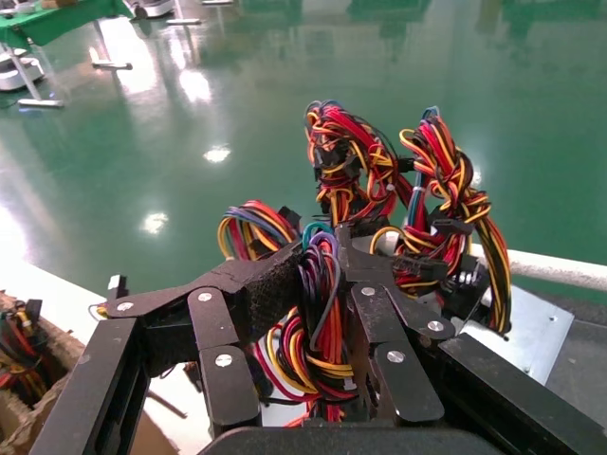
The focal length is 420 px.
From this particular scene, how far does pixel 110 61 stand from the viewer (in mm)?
3843

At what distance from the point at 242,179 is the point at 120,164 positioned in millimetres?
845

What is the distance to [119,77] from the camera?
3.600 metres

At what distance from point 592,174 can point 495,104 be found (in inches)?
31.33

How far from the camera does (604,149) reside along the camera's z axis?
2.159 m

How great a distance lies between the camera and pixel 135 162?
2.523 meters

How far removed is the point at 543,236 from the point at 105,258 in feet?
6.509

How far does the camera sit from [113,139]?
9.095 ft

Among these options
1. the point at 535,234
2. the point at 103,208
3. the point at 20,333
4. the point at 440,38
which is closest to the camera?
the point at 20,333

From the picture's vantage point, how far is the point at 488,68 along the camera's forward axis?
9.696 feet

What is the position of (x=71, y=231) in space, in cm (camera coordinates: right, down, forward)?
(-120.5, 2.2, 211.9)

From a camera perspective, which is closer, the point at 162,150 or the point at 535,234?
the point at 535,234

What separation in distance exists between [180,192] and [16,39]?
6.809 ft

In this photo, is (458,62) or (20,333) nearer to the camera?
(20,333)

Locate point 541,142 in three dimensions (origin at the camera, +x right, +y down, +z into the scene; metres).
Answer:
(1.290, -0.461, 2.258)

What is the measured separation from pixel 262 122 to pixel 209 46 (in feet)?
5.468

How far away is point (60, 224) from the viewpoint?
7.139ft

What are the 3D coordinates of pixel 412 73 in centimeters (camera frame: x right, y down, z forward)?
(78.8, -112.2, 302.6)

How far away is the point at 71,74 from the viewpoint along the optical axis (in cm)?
379.9

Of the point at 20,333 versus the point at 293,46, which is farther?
the point at 293,46

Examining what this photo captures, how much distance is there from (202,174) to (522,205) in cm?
165.6

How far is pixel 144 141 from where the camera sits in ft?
8.877

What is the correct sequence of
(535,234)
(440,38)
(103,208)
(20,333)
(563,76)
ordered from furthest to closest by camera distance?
(440,38), (563,76), (103,208), (535,234), (20,333)
